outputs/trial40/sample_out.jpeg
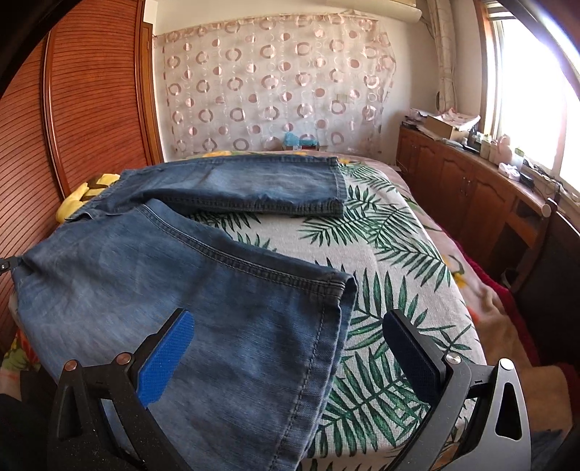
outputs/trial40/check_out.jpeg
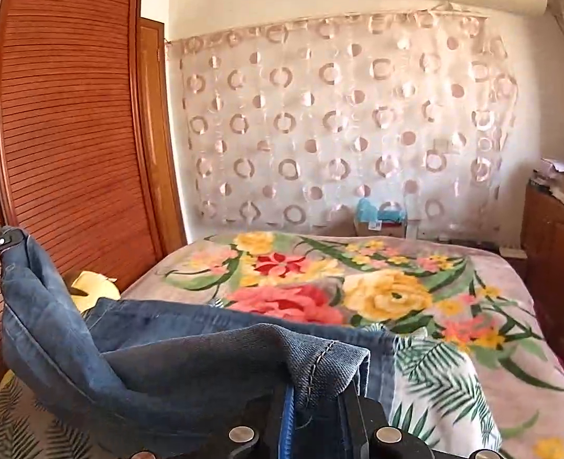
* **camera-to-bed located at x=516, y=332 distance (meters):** 0.65
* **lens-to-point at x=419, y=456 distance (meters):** 0.06
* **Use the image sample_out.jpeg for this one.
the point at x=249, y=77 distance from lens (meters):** 1.59
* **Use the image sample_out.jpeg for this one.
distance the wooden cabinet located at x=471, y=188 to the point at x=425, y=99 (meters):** 1.23
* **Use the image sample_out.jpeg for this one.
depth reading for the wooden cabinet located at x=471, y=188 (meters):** 0.99
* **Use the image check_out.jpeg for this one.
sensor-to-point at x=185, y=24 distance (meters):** 2.02
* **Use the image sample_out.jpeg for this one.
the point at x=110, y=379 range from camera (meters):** 0.05
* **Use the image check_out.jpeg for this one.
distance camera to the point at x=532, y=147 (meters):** 1.60
